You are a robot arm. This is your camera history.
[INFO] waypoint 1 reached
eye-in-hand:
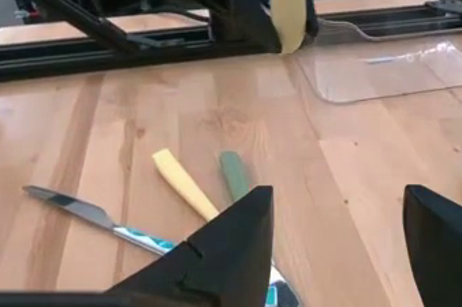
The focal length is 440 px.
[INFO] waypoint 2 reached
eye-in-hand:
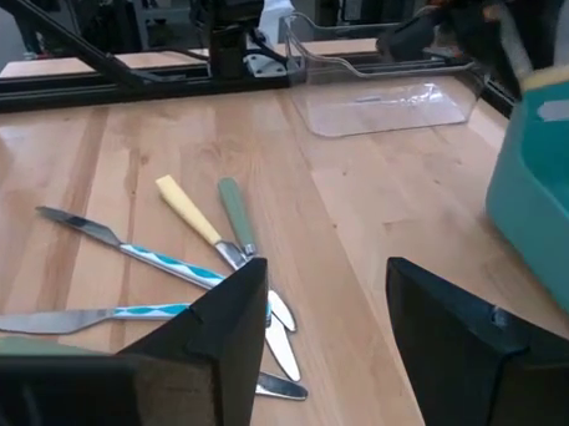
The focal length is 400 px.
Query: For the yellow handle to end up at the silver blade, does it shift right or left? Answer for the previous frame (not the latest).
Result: Left.
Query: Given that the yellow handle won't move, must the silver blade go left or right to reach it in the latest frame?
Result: Left.
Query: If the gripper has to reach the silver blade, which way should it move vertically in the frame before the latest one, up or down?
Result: Down.
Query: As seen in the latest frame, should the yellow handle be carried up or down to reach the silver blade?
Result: Down.
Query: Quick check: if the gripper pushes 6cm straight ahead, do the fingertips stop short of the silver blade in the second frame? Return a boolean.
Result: True
